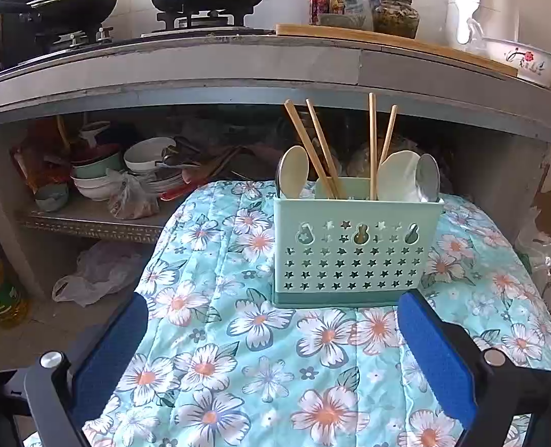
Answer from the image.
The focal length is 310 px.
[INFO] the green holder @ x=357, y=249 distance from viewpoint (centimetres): 32.8
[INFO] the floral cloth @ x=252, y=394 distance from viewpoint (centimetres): 27.0
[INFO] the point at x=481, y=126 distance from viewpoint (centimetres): 47.8
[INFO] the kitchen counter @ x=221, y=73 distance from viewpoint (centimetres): 42.3
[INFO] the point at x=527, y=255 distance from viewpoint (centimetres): 68.0
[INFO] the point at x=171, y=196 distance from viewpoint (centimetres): 58.4
